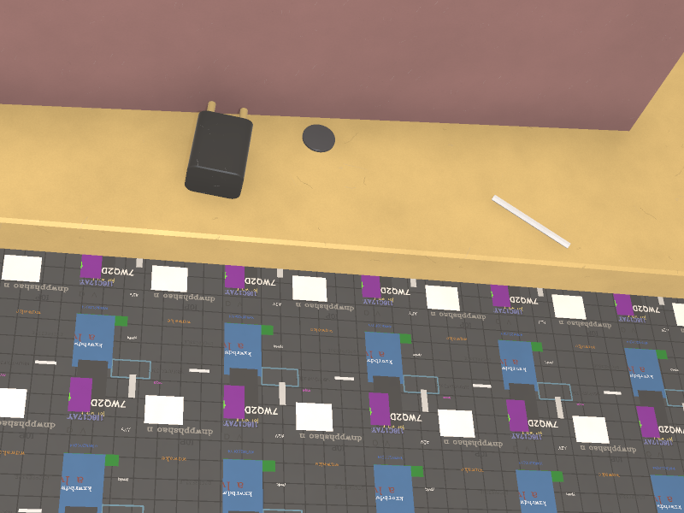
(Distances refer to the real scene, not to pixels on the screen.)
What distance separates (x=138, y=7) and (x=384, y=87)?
0.514ft

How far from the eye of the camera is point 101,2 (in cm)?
57.3

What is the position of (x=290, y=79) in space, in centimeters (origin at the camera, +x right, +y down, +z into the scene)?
(-3.0, -10.3, 64.3)

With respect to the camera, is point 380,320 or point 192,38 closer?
point 192,38

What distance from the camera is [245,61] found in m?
0.62

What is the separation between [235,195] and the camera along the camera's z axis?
2.053 feet

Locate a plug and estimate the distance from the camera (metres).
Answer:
[219, 153], 0.615 metres

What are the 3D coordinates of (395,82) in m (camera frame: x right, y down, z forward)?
(0.032, -0.103, 0.656)

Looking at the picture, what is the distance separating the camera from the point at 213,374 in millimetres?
1376

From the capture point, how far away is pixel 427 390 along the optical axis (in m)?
1.43

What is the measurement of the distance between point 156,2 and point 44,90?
0.09 m

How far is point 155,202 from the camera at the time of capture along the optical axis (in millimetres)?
618

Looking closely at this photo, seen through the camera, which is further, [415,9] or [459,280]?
[459,280]

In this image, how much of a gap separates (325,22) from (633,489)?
99.4 cm

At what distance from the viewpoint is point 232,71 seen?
24.83 inches

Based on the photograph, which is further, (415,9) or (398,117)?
(398,117)

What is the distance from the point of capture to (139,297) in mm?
1411

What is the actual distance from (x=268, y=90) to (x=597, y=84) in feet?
0.67
